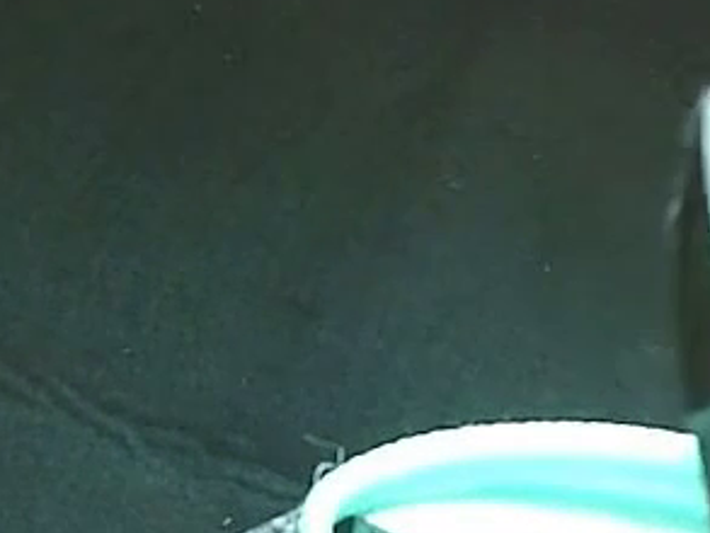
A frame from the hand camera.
Q: Compare the depth of the spot at pixel <260, 49> and the spot at pixel <631, 405>. Which is farther?
A: spot at pixel <260, 49>
Q: Estimate how far the spot at pixel <260, 49> lies from the spot at pixel <134, 519> in the physical scene. In centimeters, please. Round it. Leave out the unit.
A: 15
Q: Estimate the camera's range to the spot at pixel <691, 73>. In centimeters, please. Round it. Leave out the unit.
A: 35
Q: From the camera's point of view, is the spot at pixel <362, 90> more than 20 cm away?
A: yes
Q: How far away does the spot at pixel <514, 211> sit from the point where this was shot? In centimeters, please. Round it. Leave out the unit.
A: 33
Q: Is it more than 20 cm from the camera to the spot at pixel <250, 473>?
A: yes
Q: Work out how far the spot at pixel <631, 405> is from the spot at pixel <514, 211>. In centimeters, please. Round it. Leave out the unit.
A: 7
